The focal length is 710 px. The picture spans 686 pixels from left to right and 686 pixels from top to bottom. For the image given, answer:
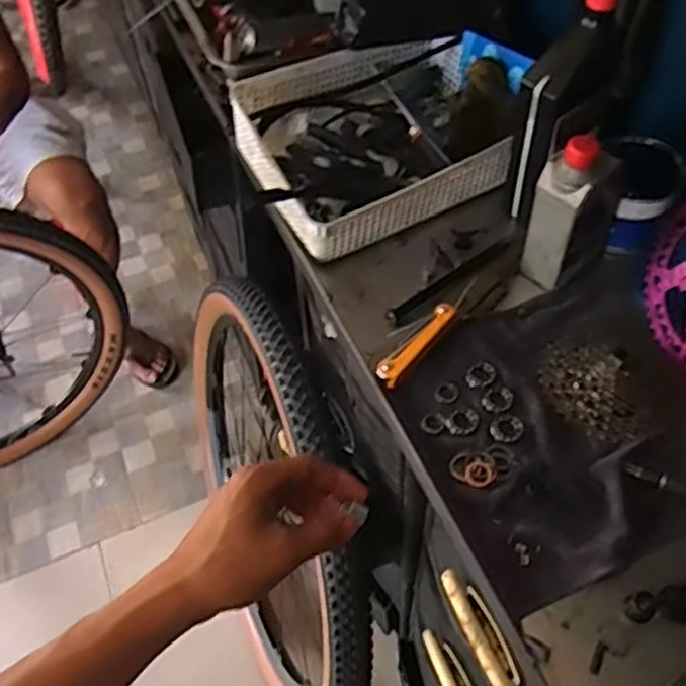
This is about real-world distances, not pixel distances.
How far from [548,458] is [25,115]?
48.30 inches

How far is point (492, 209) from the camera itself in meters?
0.85

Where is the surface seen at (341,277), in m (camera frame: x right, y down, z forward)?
(-0.002, -0.074, 0.805)

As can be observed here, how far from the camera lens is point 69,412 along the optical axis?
62.51 inches

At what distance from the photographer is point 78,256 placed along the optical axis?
137.2 cm

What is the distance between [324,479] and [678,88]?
1.894 feet

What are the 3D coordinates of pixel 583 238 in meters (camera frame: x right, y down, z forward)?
(0.249, -0.108, 0.733)

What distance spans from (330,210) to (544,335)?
0.868 feet

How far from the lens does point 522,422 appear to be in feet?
2.21

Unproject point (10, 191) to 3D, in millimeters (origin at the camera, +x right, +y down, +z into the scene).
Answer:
(-694, -316, 1478)

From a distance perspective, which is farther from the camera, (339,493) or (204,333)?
(204,333)

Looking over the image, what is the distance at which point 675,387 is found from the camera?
2.255 ft

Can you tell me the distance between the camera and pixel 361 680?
881 mm

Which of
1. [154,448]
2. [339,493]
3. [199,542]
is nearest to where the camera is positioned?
[199,542]

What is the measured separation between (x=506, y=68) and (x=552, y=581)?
23.50 inches

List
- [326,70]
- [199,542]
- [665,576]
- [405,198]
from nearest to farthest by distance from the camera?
[199,542]
[665,576]
[405,198]
[326,70]

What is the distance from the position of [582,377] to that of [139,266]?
148.9 cm

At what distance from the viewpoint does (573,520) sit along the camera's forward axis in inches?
24.11

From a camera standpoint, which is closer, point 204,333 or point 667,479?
point 667,479

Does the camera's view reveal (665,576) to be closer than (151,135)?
Yes

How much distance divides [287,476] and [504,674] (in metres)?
0.33

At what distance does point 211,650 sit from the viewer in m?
1.35

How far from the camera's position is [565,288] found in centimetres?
77.7
